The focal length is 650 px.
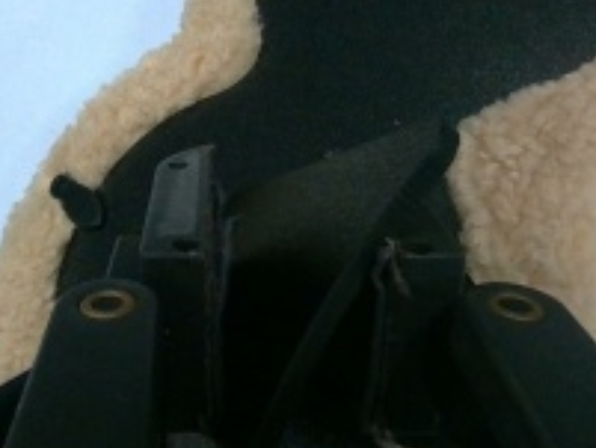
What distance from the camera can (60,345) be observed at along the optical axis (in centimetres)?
6.4

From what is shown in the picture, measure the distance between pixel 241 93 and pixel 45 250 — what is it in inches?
2.31

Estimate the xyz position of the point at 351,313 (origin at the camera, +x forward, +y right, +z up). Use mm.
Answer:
(85, 6, -11)

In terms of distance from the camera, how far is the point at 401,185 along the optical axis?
0.285ft

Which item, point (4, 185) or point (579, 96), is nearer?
point (579, 96)

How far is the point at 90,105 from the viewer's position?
0.515 ft

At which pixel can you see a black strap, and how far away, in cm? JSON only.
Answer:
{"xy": [327, 259], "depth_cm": 8.3}

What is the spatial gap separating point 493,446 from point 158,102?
0.360 feet

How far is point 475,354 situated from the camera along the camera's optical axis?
0.231ft

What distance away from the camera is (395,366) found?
80mm

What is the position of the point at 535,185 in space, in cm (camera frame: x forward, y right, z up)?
(10.8, 3.7, 0.6)

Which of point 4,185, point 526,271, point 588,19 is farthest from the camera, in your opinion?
point 4,185

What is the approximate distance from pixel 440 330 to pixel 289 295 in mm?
19

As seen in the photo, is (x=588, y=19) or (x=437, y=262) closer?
(x=437, y=262)

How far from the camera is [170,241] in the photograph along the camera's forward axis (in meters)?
0.079

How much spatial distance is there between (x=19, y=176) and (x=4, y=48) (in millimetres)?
56

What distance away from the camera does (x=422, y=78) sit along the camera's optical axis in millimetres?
131

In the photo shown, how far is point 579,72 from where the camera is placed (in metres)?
0.119
